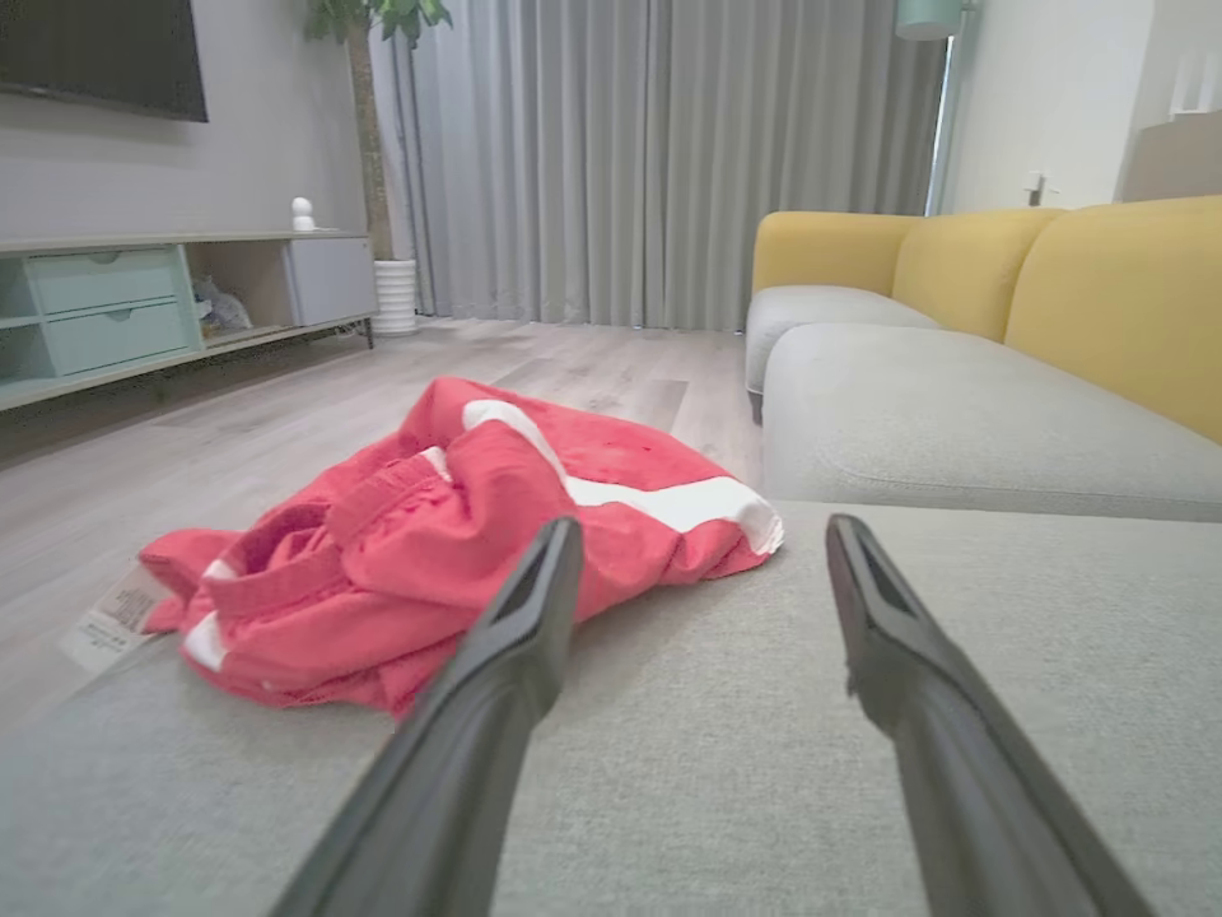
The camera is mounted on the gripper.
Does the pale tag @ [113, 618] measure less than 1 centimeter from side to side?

No

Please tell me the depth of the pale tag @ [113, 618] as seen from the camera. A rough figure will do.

Around 12 inches

